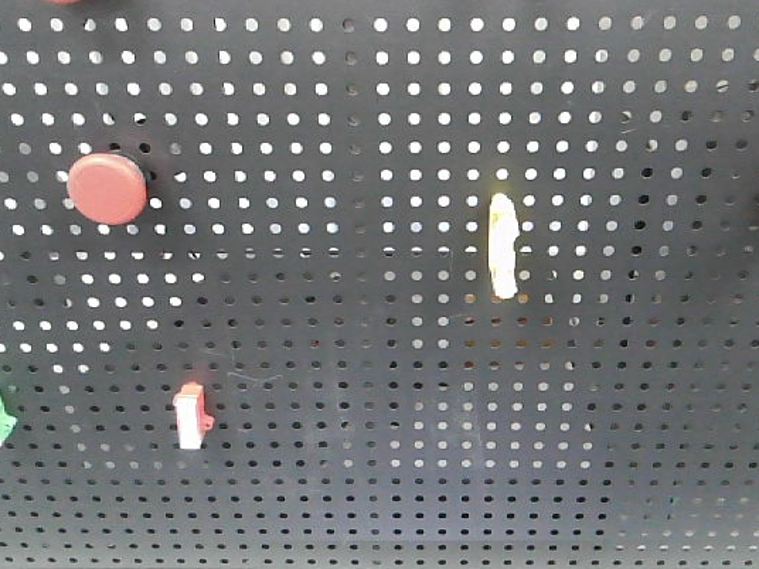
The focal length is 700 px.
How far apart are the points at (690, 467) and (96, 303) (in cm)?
39.4
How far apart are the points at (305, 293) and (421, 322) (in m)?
0.071
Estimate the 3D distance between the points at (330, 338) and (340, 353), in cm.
1.2
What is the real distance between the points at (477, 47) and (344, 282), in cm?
15.4
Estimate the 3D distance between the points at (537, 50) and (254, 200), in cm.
17.1
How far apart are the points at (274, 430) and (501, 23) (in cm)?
29.1
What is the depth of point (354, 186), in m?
0.383
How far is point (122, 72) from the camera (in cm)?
35.5
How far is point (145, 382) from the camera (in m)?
0.440
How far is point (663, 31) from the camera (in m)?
0.349
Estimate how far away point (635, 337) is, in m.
0.426
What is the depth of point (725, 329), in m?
0.425
